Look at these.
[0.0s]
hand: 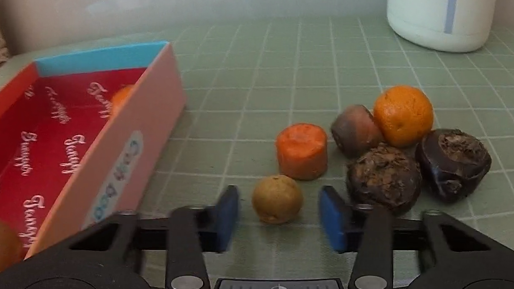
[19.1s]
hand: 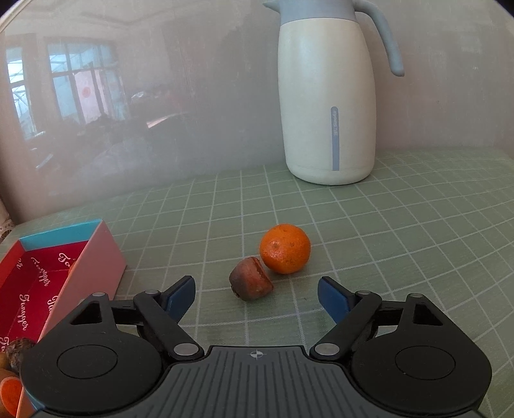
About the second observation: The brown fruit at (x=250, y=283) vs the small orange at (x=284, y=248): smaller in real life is the brown fruit.
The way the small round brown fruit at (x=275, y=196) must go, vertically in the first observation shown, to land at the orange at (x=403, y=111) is up.
